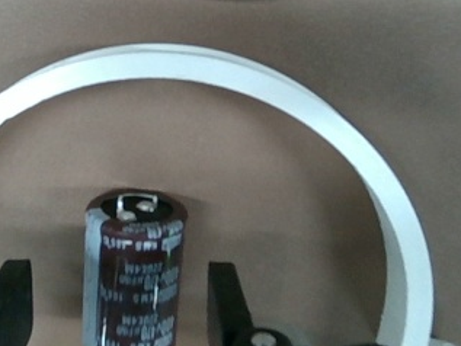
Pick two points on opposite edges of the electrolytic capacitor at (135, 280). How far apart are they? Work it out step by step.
True span ≈ 2.8 cm
Opposite edges: (83, 276), (179, 284)
Span in the image = √((179 − 83)² + (284 − 276)²) = 96 px
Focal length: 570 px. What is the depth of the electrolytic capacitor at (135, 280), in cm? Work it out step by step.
Depth = focal length × true span ÷ span in the image = 570 × 2.8 ÷ 96 = 16.6 cm
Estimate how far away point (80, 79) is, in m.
0.153
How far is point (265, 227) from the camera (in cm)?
18.2
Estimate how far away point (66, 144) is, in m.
0.181
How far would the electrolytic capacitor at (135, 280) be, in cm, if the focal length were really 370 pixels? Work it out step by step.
Depth = focal length × true span ÷ span in the image = 370 × 2.8 ÷ 96 = 10.8 cm
